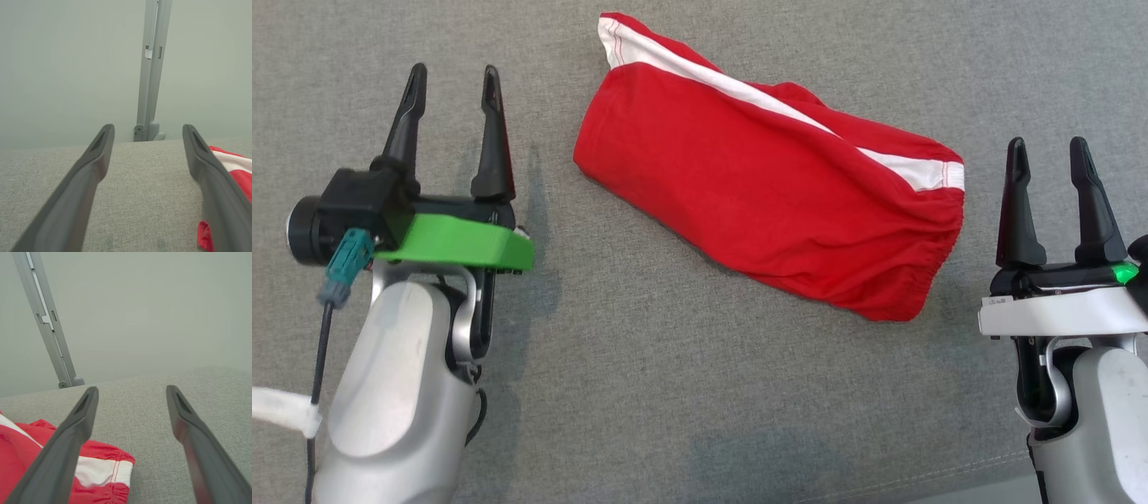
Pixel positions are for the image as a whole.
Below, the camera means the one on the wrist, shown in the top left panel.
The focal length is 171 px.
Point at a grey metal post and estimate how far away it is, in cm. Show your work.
Position in the image: (152, 70)
Endpoints: (140, 69), (161, 71)
Apparent span = √((161 − 140)² + (71 − 69)²) = 21 px
Real span ≈ 7.0 cm
Distance from the camera = focal length × real span ÷ apparent span = 171 × 7.0 ÷ 21 = 57.0 cm
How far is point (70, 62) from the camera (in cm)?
46.8
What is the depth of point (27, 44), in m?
0.426
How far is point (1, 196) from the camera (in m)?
0.186
